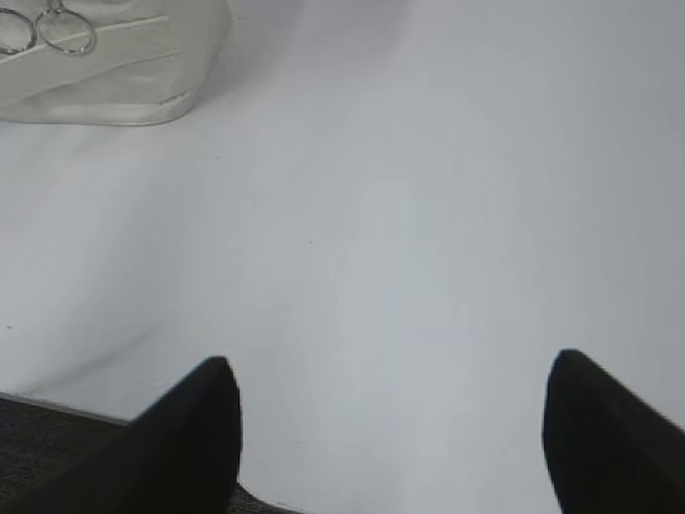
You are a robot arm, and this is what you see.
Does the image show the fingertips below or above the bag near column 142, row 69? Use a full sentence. In the image, the fingertips are below the bag near column 142, row 69.
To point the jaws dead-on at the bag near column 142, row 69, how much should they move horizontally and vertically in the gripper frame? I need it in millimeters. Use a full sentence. Centering the claw on the bag means moving it 147 mm to the left and 33 mm up.
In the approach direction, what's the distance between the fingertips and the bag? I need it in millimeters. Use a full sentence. The bag lies ahead of the gripper tips, along the gripper axis, by 295 mm.
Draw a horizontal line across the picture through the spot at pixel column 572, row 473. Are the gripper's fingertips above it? Yes.
